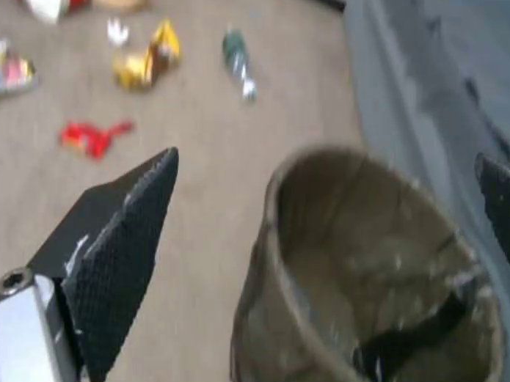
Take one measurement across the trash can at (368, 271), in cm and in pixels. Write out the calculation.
Physical size: about 25.6 cm
Opposite edges: (248, 273), (485, 270)
Size in the image = sqrt((485 - 248)^2 + (273 - 270)^2) = 237 px
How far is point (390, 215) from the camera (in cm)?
46.1
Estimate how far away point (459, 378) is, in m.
0.370
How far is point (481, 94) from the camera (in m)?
0.584
